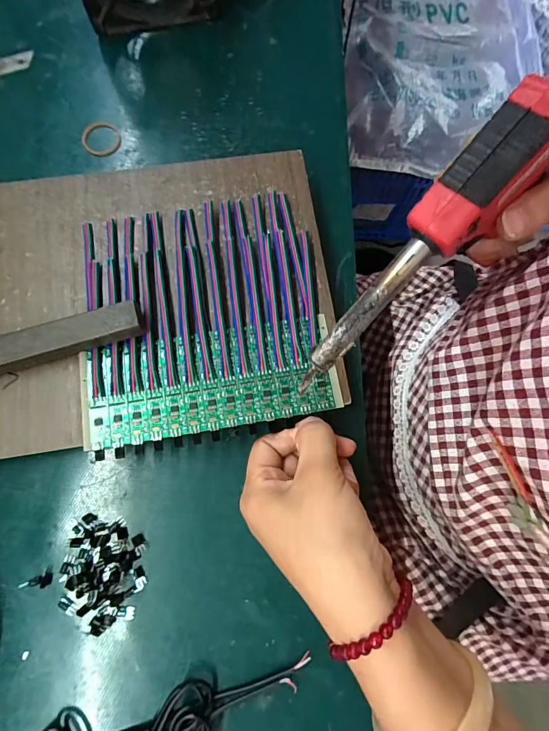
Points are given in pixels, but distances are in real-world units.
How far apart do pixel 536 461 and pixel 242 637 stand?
0.203 m

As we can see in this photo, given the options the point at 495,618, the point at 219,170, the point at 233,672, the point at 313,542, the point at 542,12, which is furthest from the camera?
the point at 542,12

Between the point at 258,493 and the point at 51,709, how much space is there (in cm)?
19.2

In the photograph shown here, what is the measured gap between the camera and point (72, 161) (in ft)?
1.073

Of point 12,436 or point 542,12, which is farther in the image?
point 542,12

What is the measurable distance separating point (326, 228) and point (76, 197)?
0.192m

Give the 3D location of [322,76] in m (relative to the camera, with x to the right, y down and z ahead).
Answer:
(0.046, -0.272, 0.361)

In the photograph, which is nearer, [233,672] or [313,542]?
[313,542]

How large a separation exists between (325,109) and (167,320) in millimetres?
253

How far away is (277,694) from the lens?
235 millimetres

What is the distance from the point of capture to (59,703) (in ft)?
0.783

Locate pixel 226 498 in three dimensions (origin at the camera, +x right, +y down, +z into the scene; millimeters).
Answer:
(-33, 93, 266)

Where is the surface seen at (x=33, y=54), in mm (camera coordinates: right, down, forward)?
(-217, -281, 346)

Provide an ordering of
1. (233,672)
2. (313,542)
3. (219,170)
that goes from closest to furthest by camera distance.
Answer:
1. (313,542)
2. (233,672)
3. (219,170)

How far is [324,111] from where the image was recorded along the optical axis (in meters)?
0.349

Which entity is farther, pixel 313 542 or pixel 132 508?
pixel 132 508

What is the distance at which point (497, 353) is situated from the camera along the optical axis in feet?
0.815

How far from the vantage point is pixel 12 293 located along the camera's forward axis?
0.262 m

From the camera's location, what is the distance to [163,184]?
0.941ft

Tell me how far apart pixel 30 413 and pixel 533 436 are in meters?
0.294

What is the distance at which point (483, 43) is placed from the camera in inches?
29.86

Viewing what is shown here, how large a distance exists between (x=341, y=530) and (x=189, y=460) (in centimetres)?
12.6

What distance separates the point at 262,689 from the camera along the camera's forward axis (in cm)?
23.5
